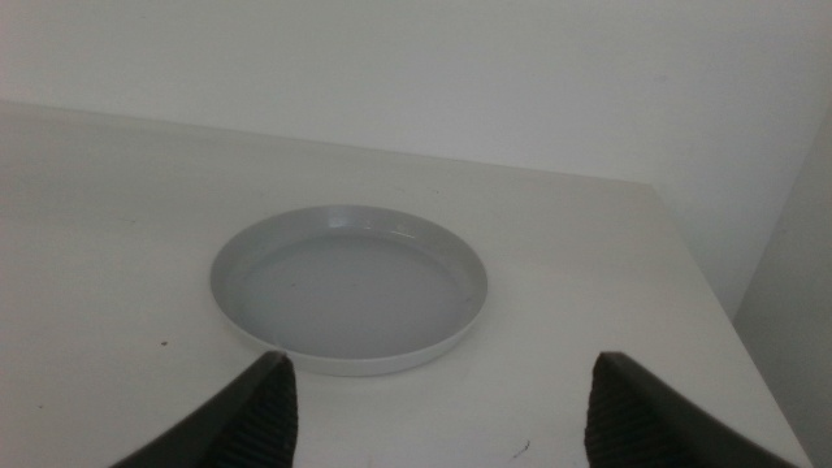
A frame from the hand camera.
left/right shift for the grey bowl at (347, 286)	left: 5.6 cm
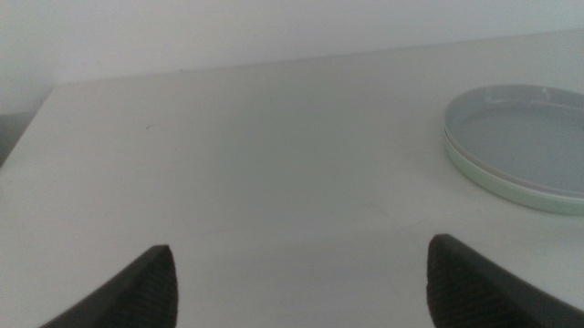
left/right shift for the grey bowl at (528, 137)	right: 24.5 cm
